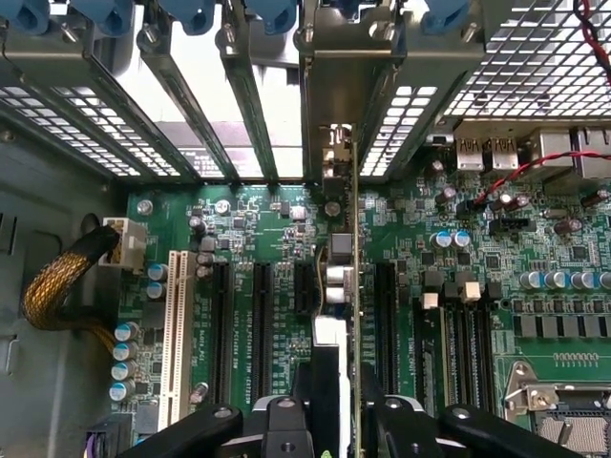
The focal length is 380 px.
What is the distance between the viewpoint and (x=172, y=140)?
0.501 ft

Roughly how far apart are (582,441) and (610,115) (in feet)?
0.501

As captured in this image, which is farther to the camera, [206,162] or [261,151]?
[206,162]

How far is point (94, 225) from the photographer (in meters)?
0.184

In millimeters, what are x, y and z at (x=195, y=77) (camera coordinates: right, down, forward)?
(-32, -46, 110)

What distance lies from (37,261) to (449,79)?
0.161 m

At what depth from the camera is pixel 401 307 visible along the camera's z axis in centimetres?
19.0

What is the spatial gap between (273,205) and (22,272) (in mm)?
112

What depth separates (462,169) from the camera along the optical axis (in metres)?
0.186

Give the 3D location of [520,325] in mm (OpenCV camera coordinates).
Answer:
(107, 46, 185)

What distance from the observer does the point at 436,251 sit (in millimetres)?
196

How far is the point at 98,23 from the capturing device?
0.295 ft

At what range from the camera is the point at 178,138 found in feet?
0.505

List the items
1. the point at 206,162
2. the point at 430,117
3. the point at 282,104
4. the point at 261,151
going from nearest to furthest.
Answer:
1. the point at 430,117
2. the point at 261,151
3. the point at 206,162
4. the point at 282,104

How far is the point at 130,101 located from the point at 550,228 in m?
0.205

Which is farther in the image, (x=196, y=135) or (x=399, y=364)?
(x=399, y=364)

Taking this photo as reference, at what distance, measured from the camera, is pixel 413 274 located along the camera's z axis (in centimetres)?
19.4
